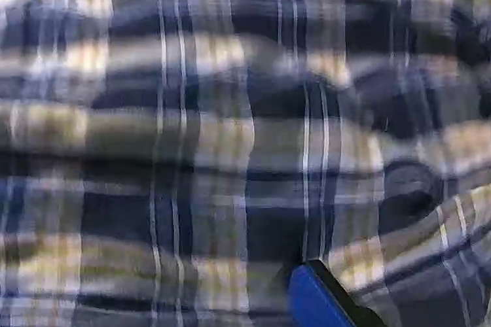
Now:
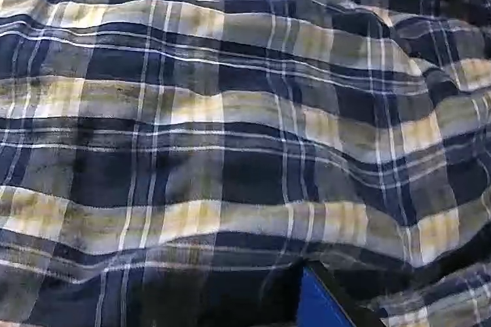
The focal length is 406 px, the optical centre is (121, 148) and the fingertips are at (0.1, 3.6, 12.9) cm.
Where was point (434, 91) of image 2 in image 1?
[400, 202]
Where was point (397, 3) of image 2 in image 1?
[357, 45]
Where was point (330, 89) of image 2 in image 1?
[240, 216]
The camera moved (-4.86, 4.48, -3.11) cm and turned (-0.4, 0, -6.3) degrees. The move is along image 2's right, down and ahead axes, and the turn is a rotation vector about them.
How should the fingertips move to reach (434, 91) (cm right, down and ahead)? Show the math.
Same point in image 1: (400, 202)
Lens distortion: too large to triangulate
Depth by eye ≈ 12.5 cm
Right of the camera ≈ 12.5 cm
Down from the camera ≈ -2.3 cm
From the fingertips = (right, down, depth) - fingertips = (12.5, -2.3, 12.5) - (0.1, 3.6, 12.9) = (12.4, -5.9, -0.4) cm
Between the fingers? no
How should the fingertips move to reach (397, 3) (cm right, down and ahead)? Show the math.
Same point in image 1: (357, 45)
Lens distortion: too large to triangulate
Depth by eye ≈ 16.4 cm
Right of the camera ≈ 14.3 cm
Down from the camera ≈ -7.5 cm
From the fingertips = (right, down, depth) - fingertips = (14.3, -7.5, 16.4) - (0.1, 3.6, 12.9) = (14.2, -11.1, 3.5) cm
Between the fingers? no
